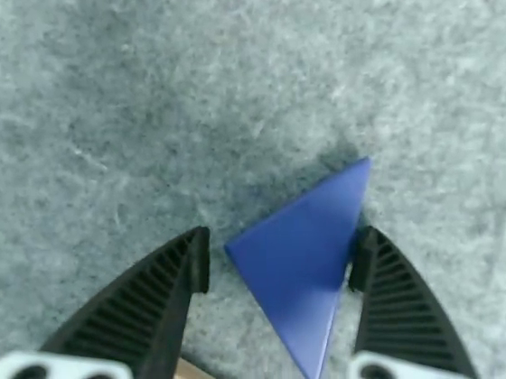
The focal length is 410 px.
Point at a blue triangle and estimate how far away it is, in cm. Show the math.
Location: (290, 259)
Edge pixels: (230, 241), (344, 270)
Size in the image = √((344 - 230)² + (270 - 241)²) = 118 px
Actual size ≈ 3.2 cm
Distance = focal length × actual size / size in the image = 410 × 3.2 / 118 = 11.1 cm
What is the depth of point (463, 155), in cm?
11.6
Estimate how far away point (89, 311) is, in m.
0.083
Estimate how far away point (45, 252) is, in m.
0.128
